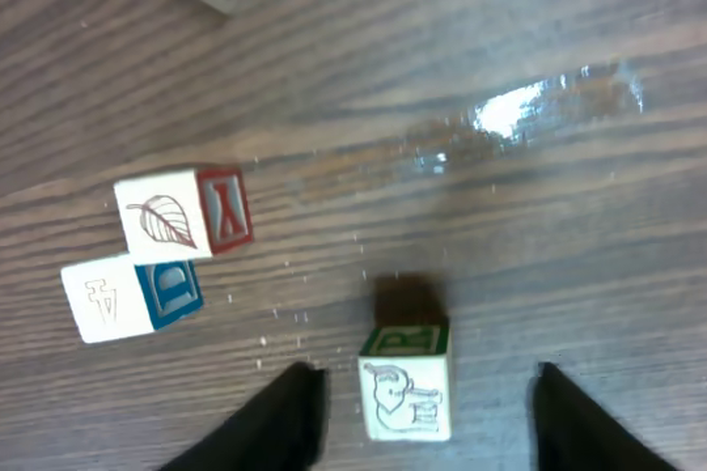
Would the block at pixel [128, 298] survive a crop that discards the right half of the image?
yes
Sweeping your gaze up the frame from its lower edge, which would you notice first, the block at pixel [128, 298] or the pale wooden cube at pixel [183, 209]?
the block
